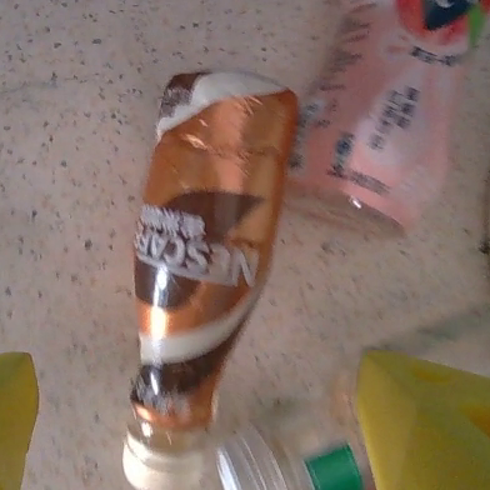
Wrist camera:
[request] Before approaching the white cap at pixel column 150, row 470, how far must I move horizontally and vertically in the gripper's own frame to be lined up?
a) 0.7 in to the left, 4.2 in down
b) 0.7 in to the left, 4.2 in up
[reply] a) 0.7 in to the left, 4.2 in down
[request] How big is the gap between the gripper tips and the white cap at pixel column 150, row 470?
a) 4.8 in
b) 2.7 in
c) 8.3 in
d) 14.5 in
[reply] a) 4.8 in
